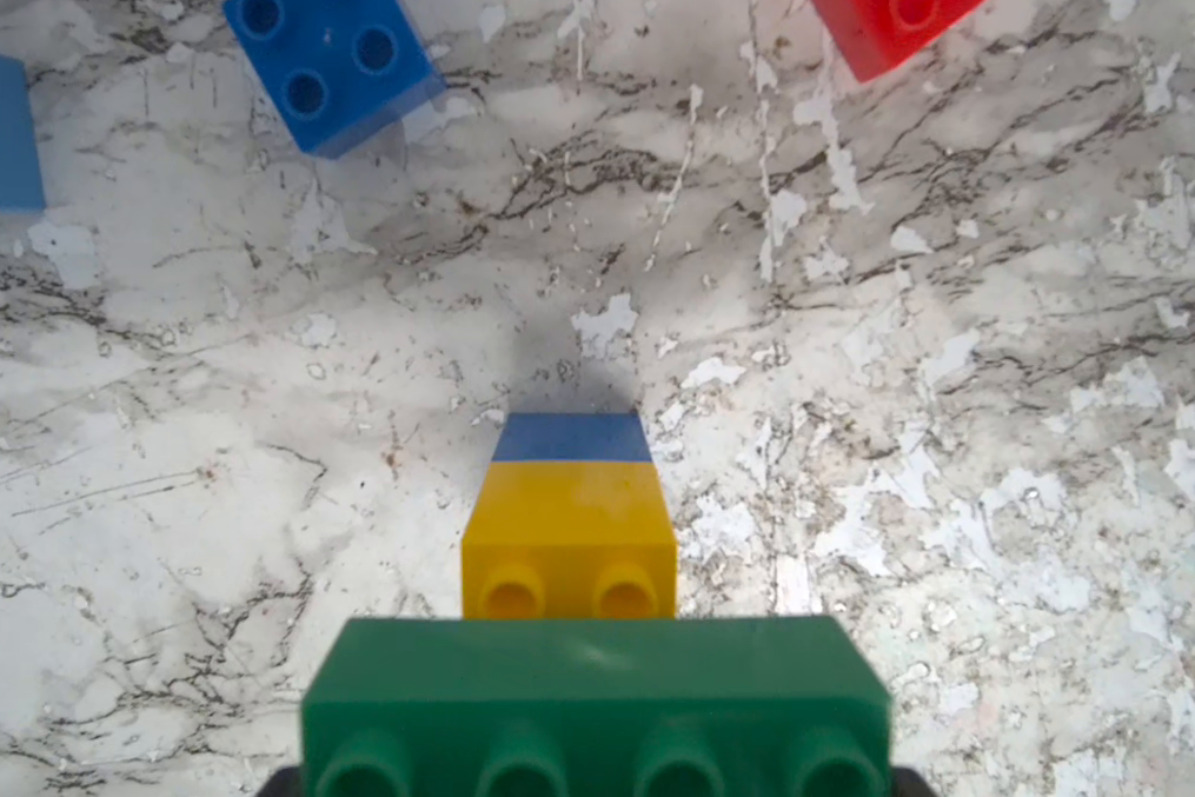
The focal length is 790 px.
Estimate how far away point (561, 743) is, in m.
0.079
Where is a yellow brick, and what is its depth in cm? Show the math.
Position in the image: (570, 538)
Opposite edges: (464, 539), (674, 539)
Apparent span = 674 - 464 = 210 px
Physical span ≈ 3.2 cm
Depth = focal length * physical span / apparent span = 790 * 3.2 / 210 = 12.0 cm
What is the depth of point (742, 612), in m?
0.200
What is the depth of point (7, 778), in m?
0.206
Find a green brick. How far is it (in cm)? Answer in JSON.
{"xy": [593, 794], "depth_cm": 8.0}
